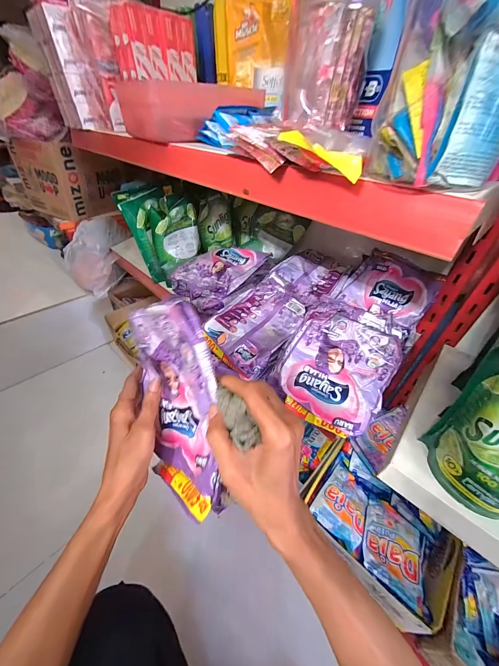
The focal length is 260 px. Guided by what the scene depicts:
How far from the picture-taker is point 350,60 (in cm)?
32.7

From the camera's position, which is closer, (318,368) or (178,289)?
(318,368)

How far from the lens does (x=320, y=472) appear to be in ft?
1.71

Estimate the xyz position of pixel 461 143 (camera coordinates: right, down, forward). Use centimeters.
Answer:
(13.8, -12.4, 16.8)

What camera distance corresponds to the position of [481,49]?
5.82 inches

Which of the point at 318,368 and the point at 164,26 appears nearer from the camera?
the point at 318,368

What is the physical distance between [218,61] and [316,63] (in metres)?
0.31

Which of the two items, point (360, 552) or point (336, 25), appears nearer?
point (336, 25)

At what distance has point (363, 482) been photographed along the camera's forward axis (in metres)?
0.56

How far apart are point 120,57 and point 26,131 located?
51.1 centimetres

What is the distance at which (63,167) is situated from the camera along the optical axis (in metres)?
0.81

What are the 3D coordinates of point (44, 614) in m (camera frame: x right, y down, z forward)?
(-0.161, 0.220, 0.202)

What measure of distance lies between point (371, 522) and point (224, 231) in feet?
2.35

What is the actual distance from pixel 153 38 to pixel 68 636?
791mm

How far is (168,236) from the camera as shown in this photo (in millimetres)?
581

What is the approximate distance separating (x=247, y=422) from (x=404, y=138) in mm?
240

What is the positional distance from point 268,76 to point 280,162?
1.237 feet

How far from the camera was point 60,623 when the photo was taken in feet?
0.67

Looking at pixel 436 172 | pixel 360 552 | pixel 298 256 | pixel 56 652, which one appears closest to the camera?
pixel 436 172

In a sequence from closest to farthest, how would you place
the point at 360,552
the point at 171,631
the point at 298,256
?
the point at 171,631, the point at 360,552, the point at 298,256

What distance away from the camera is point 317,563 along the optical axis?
197 mm

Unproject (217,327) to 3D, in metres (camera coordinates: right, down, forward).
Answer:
(-0.057, -0.010, 0.458)

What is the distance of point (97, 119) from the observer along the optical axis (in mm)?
566
